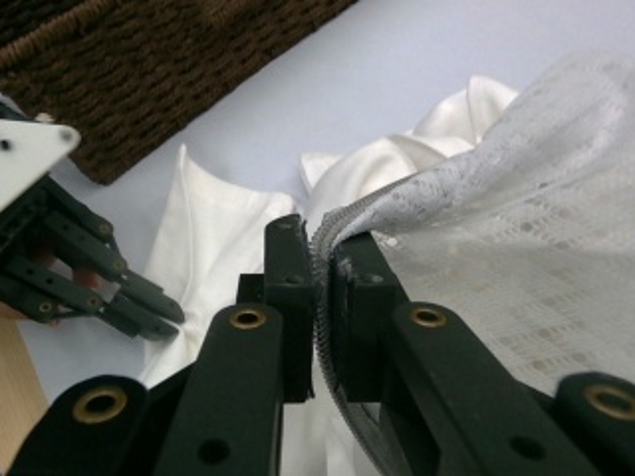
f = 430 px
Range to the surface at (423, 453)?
2.5 in, roughly.
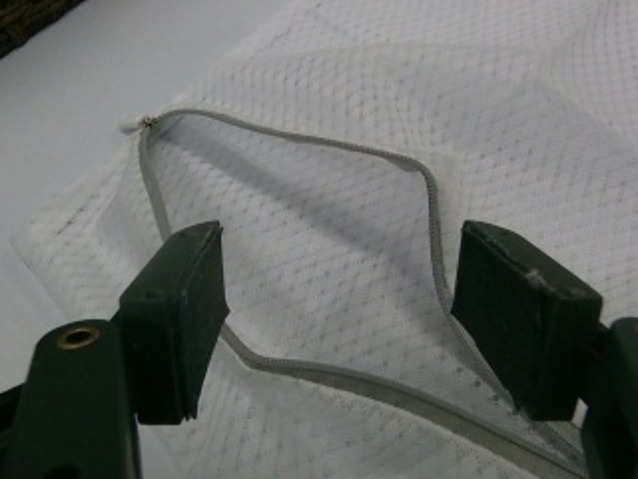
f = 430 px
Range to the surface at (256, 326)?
6.5 in, roughly.
